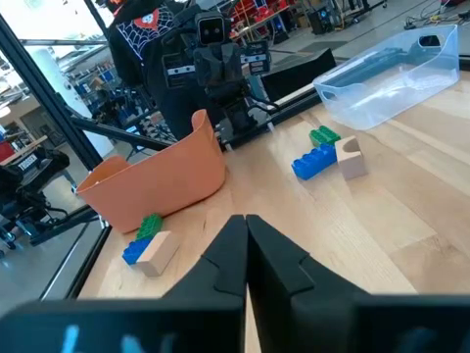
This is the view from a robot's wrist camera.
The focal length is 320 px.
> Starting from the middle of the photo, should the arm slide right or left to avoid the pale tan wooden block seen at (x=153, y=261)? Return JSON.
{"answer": "right"}
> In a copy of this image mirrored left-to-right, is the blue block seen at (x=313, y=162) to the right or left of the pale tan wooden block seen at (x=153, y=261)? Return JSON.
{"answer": "left"}
